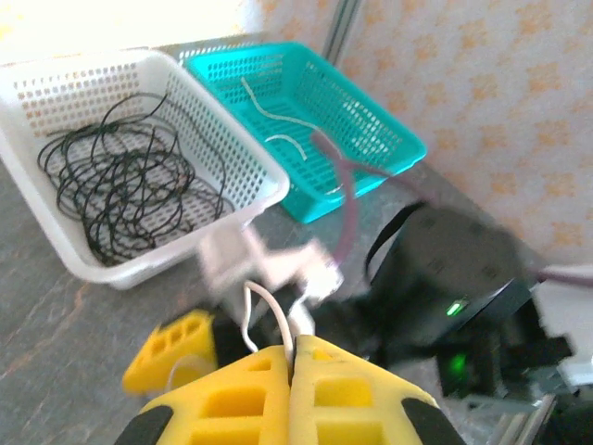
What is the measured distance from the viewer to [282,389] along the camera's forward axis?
0.07 metres

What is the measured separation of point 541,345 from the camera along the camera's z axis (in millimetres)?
218

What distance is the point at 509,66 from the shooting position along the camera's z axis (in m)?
0.62

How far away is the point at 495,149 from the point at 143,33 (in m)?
0.65

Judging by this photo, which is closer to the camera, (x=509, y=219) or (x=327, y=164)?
(x=327, y=164)

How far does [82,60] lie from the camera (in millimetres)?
507

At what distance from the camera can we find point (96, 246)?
0.44 m

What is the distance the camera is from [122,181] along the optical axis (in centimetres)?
51.3

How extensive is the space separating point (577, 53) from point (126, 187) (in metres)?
0.70

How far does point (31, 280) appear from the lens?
411mm

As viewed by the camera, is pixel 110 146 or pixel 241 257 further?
pixel 110 146

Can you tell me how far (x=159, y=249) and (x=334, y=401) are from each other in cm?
31.8

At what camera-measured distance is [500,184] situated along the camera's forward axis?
715 millimetres

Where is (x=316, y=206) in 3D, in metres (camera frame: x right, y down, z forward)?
(0.033, -0.023, 0.497)

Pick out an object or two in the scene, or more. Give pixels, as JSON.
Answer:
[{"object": "white cable", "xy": [281, 320]}]

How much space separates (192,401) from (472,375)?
208mm

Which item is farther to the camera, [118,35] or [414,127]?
[414,127]

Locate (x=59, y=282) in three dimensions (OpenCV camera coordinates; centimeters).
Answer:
(-26.9, 6.8, 41.8)
